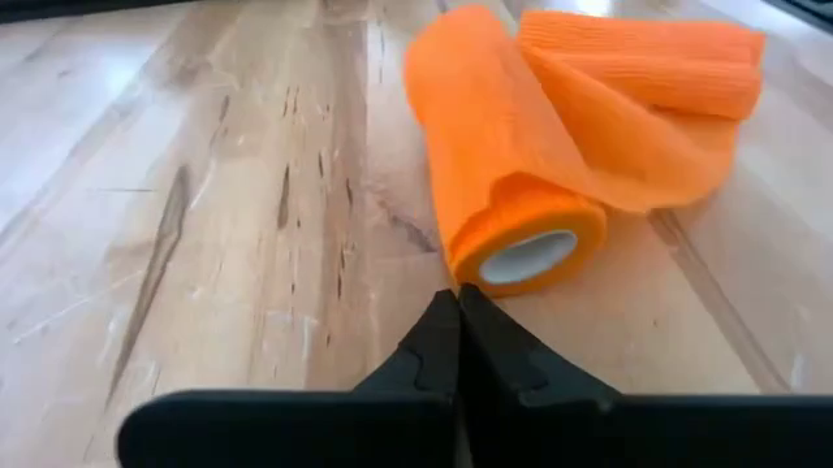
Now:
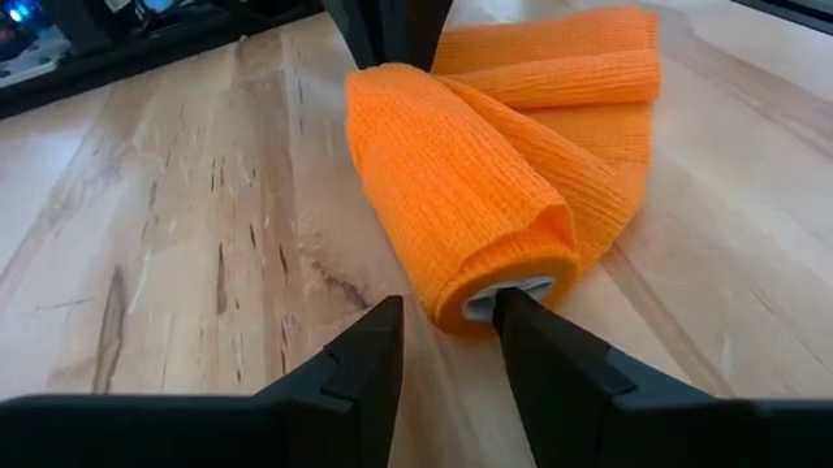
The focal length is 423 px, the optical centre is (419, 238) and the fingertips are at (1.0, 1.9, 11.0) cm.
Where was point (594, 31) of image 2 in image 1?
[695, 40]
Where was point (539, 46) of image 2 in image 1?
[639, 41]
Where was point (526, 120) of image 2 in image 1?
[607, 93]
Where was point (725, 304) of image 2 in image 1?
[799, 322]
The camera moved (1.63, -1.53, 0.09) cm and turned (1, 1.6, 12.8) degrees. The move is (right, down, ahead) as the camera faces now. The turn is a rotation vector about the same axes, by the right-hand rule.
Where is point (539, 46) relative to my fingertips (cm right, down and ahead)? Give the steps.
In image 1: (639, 41)
Lens distortion: small
Corrected for the turn = (639, 41) rotated by (-1, -1.6, -12.8) degrees = (576, 11)
Parallax in x = 576 - 539 = 37 px
Pixels from centre = 576 - 419 = 157 px
Depth = (focal length × move right - pixels from centre × move ahead) / parallax = (423 × 1.63 - 157 × 0.09) / 37 = (689.49 - 14.13) / 37 = 675.36 / 37 = 18.3 cm
Right of the camera = (x - centre x) × depth / focal length = (539 - 419) × 18.3 / 423 = 5.2 cm
Down from the camera = (y - centre y) × depth / focal length = (46 - 238) × 18.3 / 423 = -8.3 cm
From the fingertips = (right, down, depth) - fingertips = (5.2, -8.3, 18.3) - (1.0, 1.9, 11.0) = (4.2, -10.2, 7.3) cm
Between the fingers? no
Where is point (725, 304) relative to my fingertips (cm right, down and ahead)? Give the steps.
In image 1: (799, 322)
Lens distortion: small
Corrected for the turn = (799, 322) rotated by (-1, -1.6, -12.8) degrees = (789, 244)
Parallax in x = 789 - 725 = 64 px
Pixels from centre = 789 - 419 = 370 px
Depth = (focal length × move right - pixels from centre × move ahead) / parallax = (423 × 1.63 - 370 × 0.09) / 64 = (689.49 - 33.3) / 64 = 656.19 / 64 = 10.3 cm
Right of the camera = (x - centre x) × depth / focal length = (725 - 419) × 10.3 / 423 = 7.5 cm
Down from the camera = (y - centre y) × depth / focal length = (304 - 238) × 10.3 / 423 = 1.6 cm
From the fingertips = (right, down, depth) - fingertips = (7.5, 1.6, 10.3) - (1.0, 1.9, 11.0) = (6.5, -0.3, -0.7) cm
Between the fingers? no
